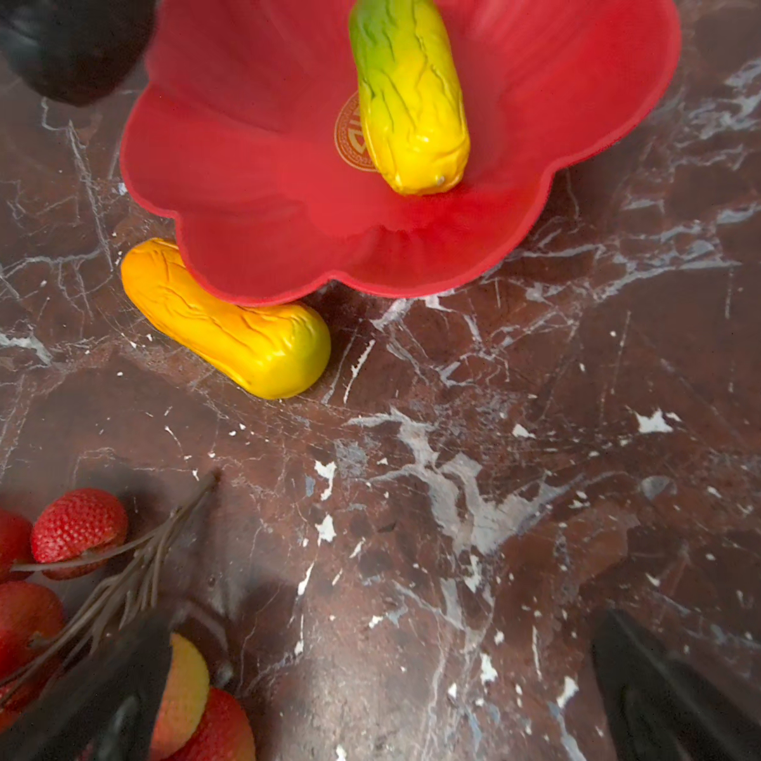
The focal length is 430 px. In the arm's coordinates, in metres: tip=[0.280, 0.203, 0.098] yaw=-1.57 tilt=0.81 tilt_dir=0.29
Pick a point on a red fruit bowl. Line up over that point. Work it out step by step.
Red fruit bowl: pixel (247, 160)
Spot straight below the gripper: (434, 578)
Error right in the picture ~ -0.096 m
Error up in the picture ~ 0.206 m
Picture right, in the arm's axes = (cos(yaw), sin(yaw)) = (cos(-1.57), sin(-1.57)) = (0.001, -1.000)
Picture up, in the arm's axes = (-sin(yaw), cos(yaw)) = (1.000, 0.001)
Move = error right * picture right + error up * picture up = -0.096 * (0.001, -1.000) + 0.206 * (1.000, 0.001) = (0.206, 0.096) m
New position = tip + move = (0.280, 0.203) + (0.206, 0.096) = (0.486, 0.299) m
Length of the move = sqrt(0.206**2 + 0.096**2) = 0.227 m
Lined up before the move (within 0.02 m)? 0.227 >= 0.02, so no
